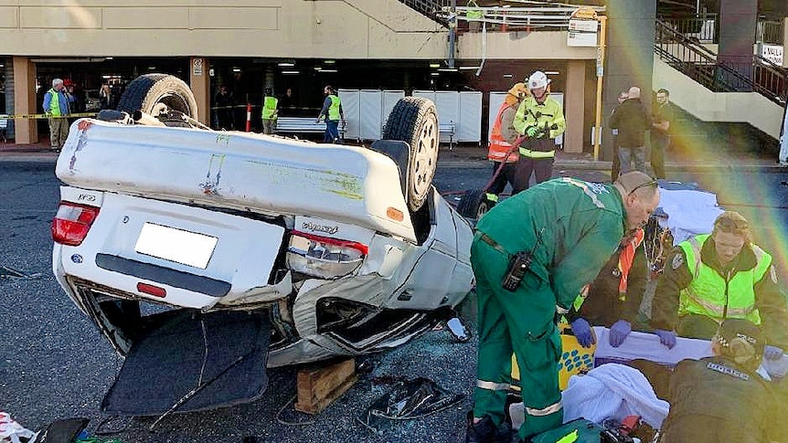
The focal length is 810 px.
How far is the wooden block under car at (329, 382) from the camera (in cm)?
402.7
